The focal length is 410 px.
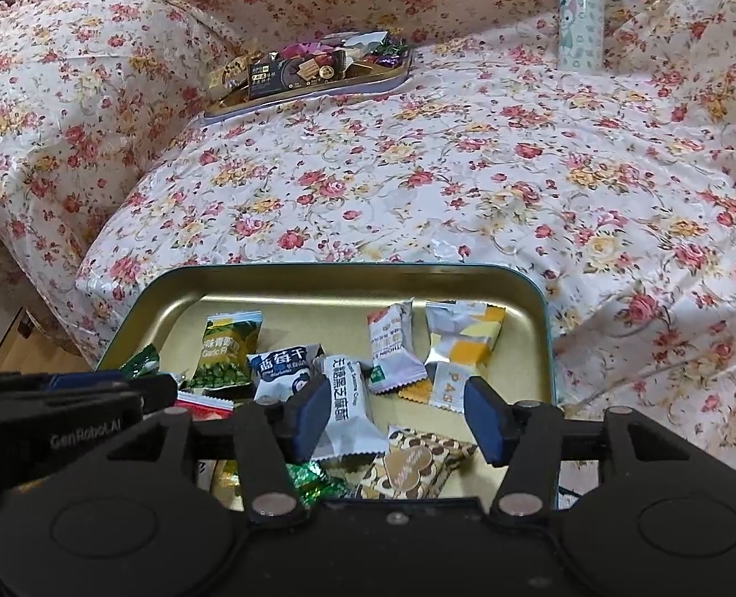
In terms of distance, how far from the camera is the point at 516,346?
0.819 ft

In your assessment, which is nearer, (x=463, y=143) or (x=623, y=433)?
(x=623, y=433)

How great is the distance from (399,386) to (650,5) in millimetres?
577

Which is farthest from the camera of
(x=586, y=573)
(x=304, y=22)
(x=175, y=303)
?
(x=304, y=22)

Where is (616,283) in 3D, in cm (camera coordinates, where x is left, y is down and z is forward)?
(-16.6, -0.9, 24.7)

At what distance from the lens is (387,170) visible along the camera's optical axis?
0.381m

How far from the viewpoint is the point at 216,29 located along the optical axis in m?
0.577

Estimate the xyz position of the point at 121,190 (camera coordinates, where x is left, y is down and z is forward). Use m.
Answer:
(0.352, -0.147, 0.507)

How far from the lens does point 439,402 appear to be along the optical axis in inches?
9.33

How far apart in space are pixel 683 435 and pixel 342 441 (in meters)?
0.274

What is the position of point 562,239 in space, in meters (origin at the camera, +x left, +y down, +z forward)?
(-0.141, -0.042, 0.280)

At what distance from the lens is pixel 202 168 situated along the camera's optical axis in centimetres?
46.8

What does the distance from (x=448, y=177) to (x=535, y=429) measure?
30.8 centimetres

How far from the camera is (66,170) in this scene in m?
0.416

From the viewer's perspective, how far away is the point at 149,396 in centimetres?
16.4

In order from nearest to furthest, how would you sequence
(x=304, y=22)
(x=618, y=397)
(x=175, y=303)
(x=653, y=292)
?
(x=653, y=292)
(x=618, y=397)
(x=175, y=303)
(x=304, y=22)

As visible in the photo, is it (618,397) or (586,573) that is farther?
(618,397)

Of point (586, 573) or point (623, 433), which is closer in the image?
point (586, 573)

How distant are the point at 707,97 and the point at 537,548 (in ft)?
1.559

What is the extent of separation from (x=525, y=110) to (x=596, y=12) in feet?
0.677

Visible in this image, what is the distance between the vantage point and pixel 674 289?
230 mm

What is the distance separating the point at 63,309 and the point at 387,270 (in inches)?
17.08

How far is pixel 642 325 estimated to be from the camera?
237 millimetres
